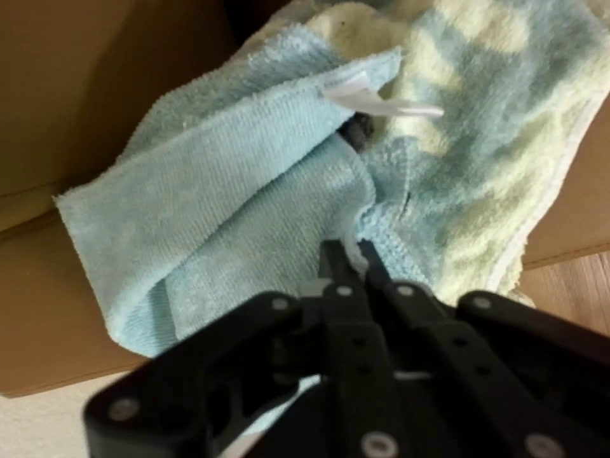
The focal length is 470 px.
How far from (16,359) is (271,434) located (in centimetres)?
24.8

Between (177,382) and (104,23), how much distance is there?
0.208 metres

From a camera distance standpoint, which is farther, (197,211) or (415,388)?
(197,211)

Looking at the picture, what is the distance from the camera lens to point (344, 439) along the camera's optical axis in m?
0.072

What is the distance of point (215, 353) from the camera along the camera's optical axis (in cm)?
10.0

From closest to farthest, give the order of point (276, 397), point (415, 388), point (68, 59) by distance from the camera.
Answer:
point (415, 388)
point (276, 397)
point (68, 59)

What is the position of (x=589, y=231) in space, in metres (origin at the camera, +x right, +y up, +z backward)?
(0.125, -0.001, -0.218)

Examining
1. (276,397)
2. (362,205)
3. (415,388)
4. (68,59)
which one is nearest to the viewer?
(415,388)

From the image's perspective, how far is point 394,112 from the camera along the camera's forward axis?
18.4cm

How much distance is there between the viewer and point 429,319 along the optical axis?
11.8 cm

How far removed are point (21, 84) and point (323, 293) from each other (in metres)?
0.158

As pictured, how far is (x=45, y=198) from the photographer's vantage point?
201 millimetres

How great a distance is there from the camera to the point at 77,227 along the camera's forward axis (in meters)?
0.202

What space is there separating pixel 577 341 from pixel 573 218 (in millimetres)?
124

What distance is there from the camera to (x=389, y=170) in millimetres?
182

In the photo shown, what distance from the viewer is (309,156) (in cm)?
17.9

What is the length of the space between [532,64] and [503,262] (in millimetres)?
82

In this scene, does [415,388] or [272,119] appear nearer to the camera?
[415,388]

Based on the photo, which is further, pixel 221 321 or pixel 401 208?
pixel 401 208

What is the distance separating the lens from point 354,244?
169mm

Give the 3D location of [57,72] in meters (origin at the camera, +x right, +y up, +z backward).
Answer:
(-0.112, 0.071, -0.203)

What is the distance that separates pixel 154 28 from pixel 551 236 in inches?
9.35

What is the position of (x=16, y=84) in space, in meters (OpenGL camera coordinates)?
(-0.120, 0.060, -0.185)
